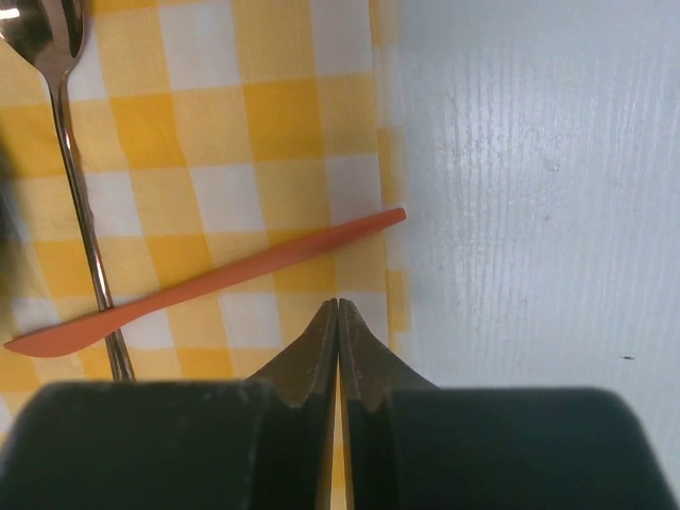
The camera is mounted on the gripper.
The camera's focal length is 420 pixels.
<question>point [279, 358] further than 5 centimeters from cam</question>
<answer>Yes.</answer>
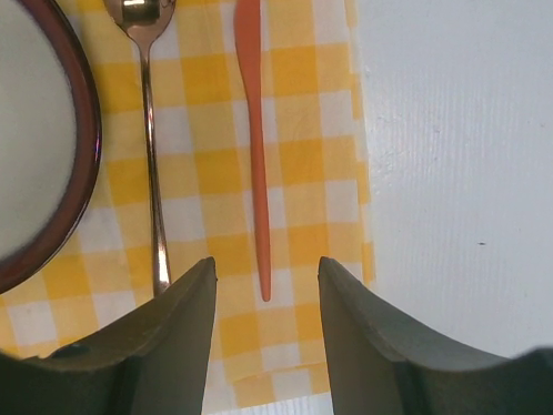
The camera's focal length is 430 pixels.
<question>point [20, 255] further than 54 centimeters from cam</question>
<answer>No.</answer>
